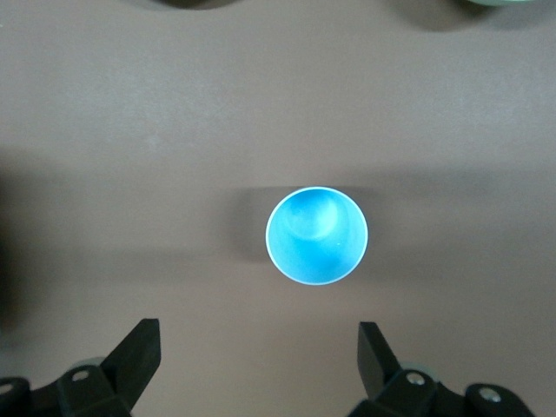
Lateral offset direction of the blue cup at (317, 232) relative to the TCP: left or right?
right
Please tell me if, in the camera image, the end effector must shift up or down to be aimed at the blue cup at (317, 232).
up
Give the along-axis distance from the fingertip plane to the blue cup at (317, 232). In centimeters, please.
about 17.7 cm
